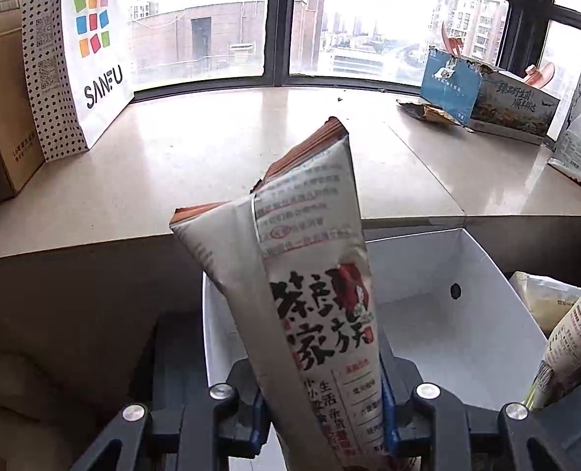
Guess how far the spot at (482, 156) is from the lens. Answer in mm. 453 millimeters
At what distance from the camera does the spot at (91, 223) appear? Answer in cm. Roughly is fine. 29 centimeters
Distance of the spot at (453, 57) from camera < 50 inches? Yes
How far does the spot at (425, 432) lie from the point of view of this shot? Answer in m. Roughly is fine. 0.06 meters
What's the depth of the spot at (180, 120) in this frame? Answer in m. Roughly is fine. 0.51 meters
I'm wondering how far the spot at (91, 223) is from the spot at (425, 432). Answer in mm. 357 millimeters
